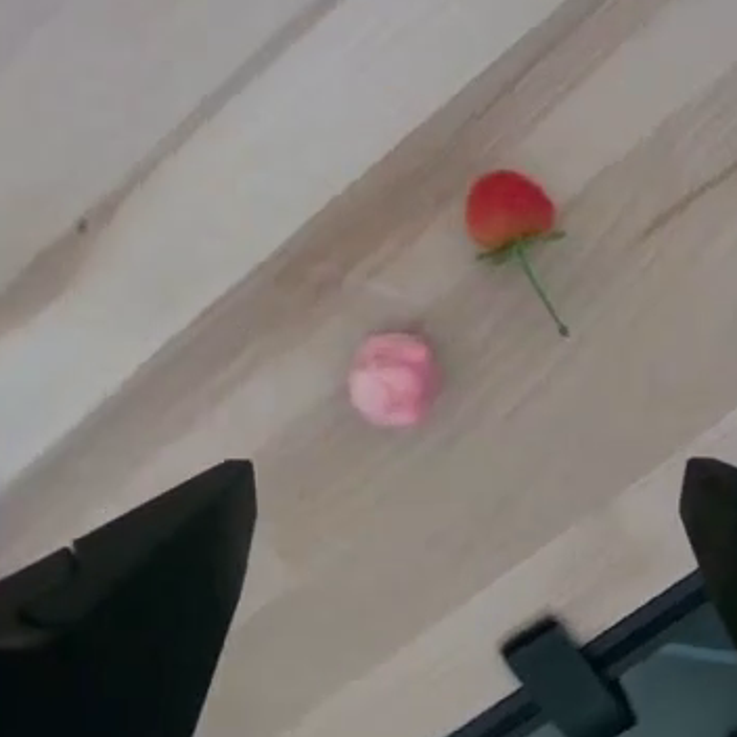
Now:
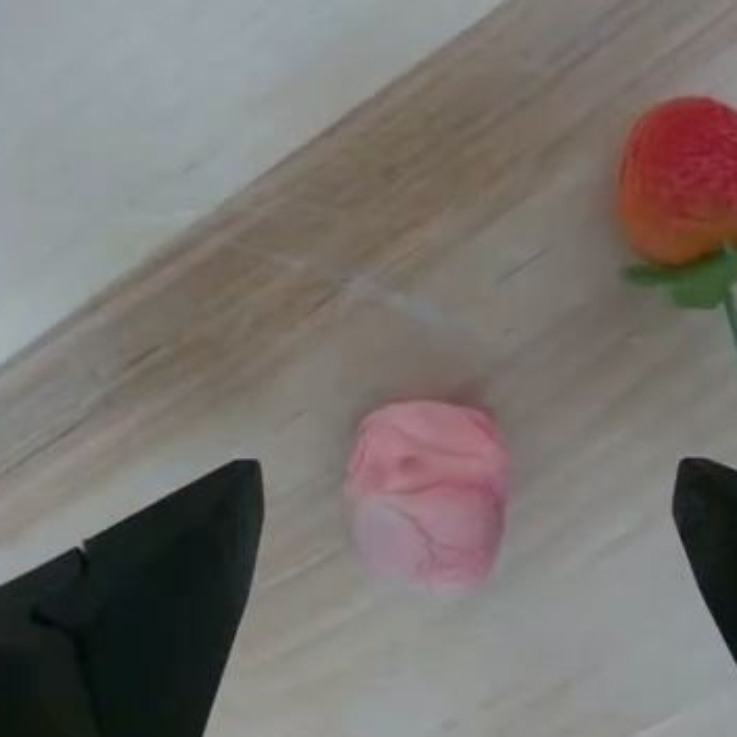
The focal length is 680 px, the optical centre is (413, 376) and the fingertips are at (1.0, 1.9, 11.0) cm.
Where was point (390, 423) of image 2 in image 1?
[371, 343]
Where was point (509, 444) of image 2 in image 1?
[439, 355]
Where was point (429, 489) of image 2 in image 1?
[388, 366]
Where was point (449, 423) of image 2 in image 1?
[399, 340]
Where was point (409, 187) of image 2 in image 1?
[371, 227]
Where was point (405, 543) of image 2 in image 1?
[378, 394]
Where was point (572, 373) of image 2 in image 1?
[469, 313]
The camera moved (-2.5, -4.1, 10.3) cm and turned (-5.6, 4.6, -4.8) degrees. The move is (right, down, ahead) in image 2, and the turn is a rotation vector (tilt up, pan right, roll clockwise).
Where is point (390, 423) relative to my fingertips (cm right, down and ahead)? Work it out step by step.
In image 1: (371, 343)
Lens distortion: small
Corrected for the turn = (371, 343) rotated by (5.6, -4.6, 4.8) degrees = (321, 270)
Shift in y = 270 - 423 = -153 px
Pixels from centre = 270 - 376 = -106 px
Depth = (focal length * move down - pixels from centre * move ahead) / shift = (680 * (-4.1) - (-106) * 10.3) / (-153) = (-2788 - (-1091.8)) / (-153) = -1696.2 / (-153) = 11.1 cm
Right of the camera = (x - centre x) * depth / focal length = (390 - 413) * 11.1 / 680 = -0.4 cm
Down from the camera = (y - centre y) * depth / focal length = (423 - 376) * 11.1 / 680 = 0.8 cm
Offset = (right, down, depth) - fingertips = (-0.4, 0.8, 11.1) - (1.0, 1.9, 11.0) = (-1.4, -1.1, 0.1) cm
Would the fingertips close on that exact spot? maybe
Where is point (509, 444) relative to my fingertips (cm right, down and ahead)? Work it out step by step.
In image 1: (439, 355)
Lens distortion: small
Corrected for the turn = (439, 355) rotated by (5.6, -4.6, 4.8) degrees = (389, 288)
Shift in y = 288 - 444 = -156 px
Pixels from centre = 288 - 376 = -88 px
Depth = (focal length * move down - pixels from centre * move ahead) / shift = (680 * (-4.1) - (-88) * 10.3) / (-156) = (-2788 - (-906.4)) / (-156) = -1881.6 / (-156) = 12.1 cm
Right of the camera = (x - centre x) * depth / focal length = (509 - 413) * 12.1 / 680 = 1.7 cm
Down from the camera = (y - centre y) * depth / focal length = (444 - 376) * 12.1 / 680 = 1.2 cm
Offset = (right, down, depth) - fingertips = (1.7, 1.2, 12.1) - (1.0, 1.9, 11.0) = (0.7, -0.7, 1.1) cm
Would the fingertips close on that exact spot? maybe
